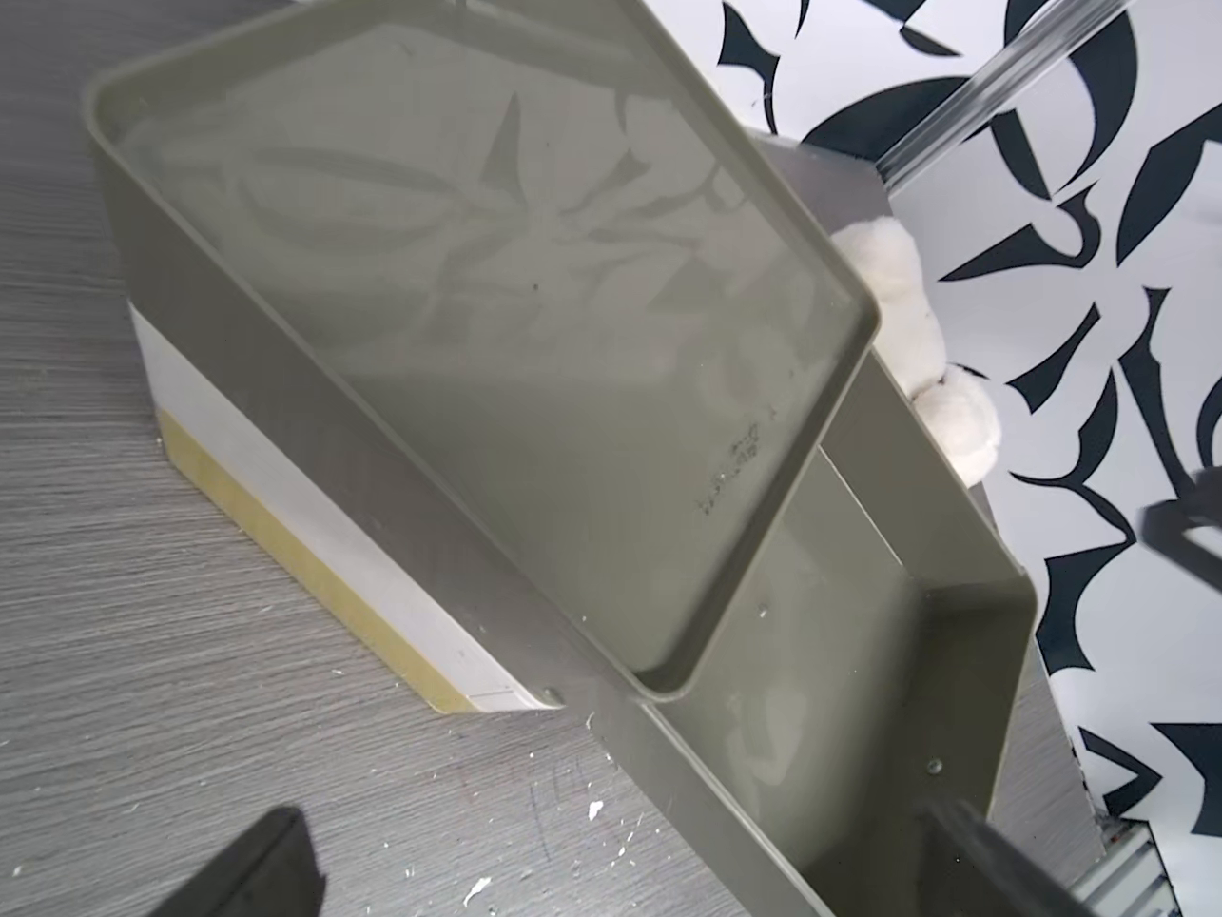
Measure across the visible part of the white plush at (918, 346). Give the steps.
Physical size ≈ 21.7 cm
Edge pixels: (858, 224), (982, 476)
Size in pixels = √((982 - 858)² + (476 - 224)²) = 281 px
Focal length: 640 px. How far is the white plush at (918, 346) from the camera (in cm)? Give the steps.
Distance from the camera = focal length · physical size / size in pixels = 640 · 21.7 / 281 = 49.4 cm
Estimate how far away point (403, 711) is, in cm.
33.7
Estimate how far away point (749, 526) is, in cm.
21.0
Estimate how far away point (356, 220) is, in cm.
16.8
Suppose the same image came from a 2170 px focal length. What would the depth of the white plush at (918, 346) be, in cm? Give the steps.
Distance from the camera = focal length · physical size / size in pixels = 2170 · 21.7 / 281 = 167.6 cm
